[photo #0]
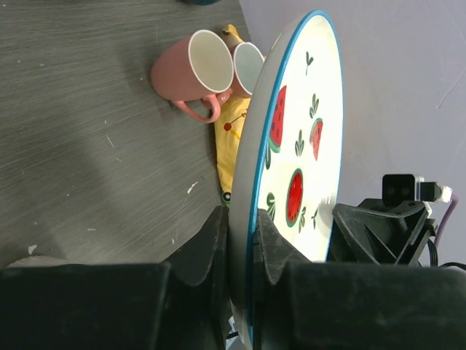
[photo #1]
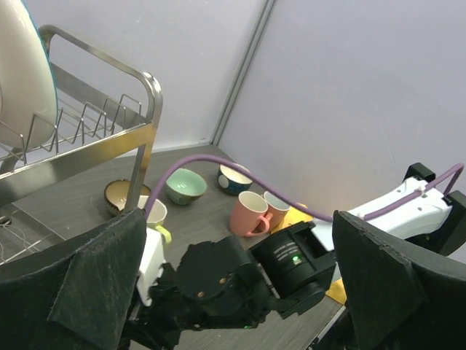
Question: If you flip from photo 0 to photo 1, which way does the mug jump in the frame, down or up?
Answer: Down

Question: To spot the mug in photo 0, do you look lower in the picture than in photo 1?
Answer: No

